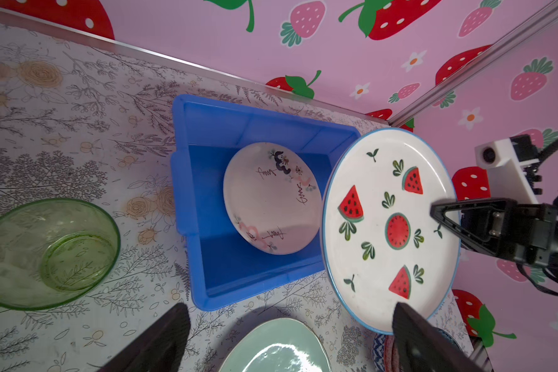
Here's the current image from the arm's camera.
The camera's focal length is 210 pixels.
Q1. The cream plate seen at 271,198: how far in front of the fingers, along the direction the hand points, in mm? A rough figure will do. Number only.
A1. 277

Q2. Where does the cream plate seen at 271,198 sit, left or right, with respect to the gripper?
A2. left

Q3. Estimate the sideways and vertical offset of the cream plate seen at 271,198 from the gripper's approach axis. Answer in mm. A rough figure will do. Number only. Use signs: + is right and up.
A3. -35, -90

